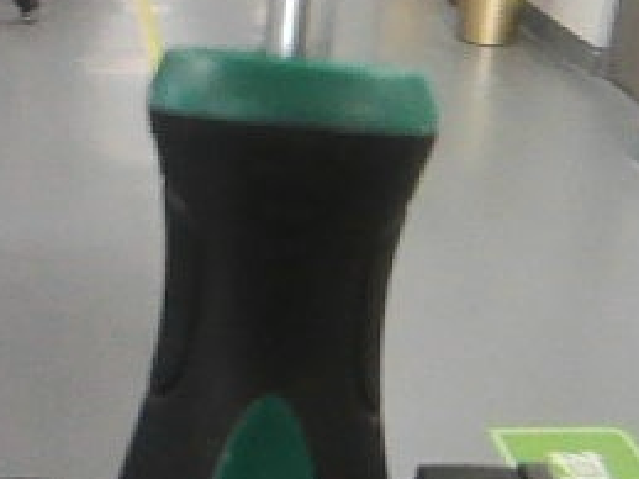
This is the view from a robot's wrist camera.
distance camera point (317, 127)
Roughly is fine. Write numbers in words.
ten centimetres

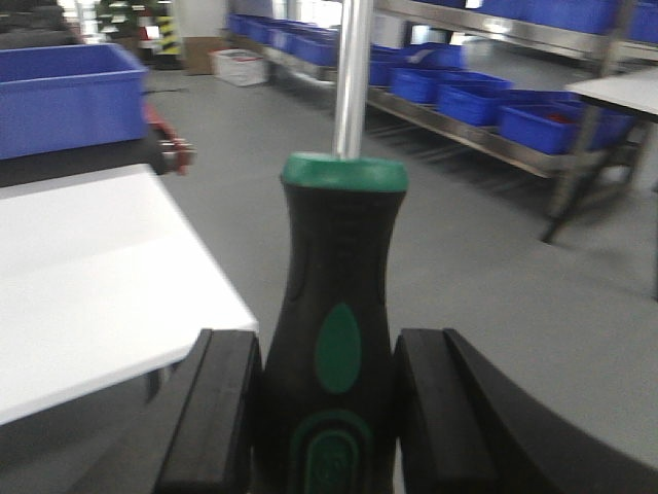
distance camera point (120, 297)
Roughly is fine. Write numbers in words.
eighty-one centimetres

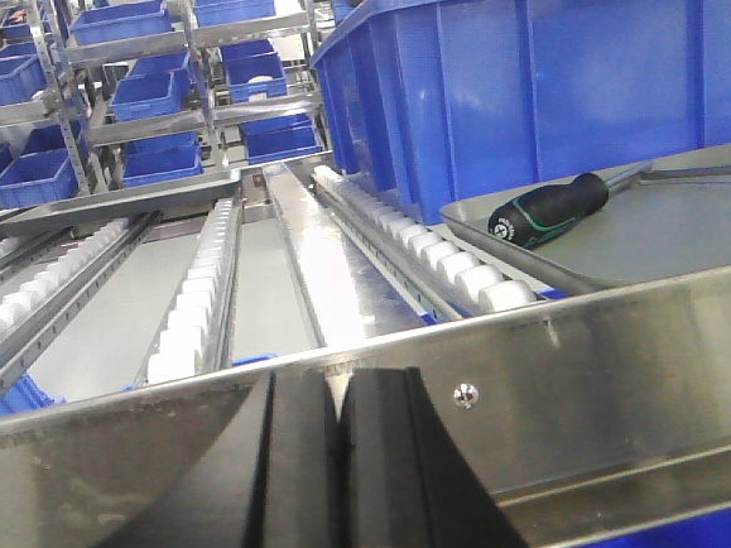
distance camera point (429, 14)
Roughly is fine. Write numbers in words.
forty-three centimetres

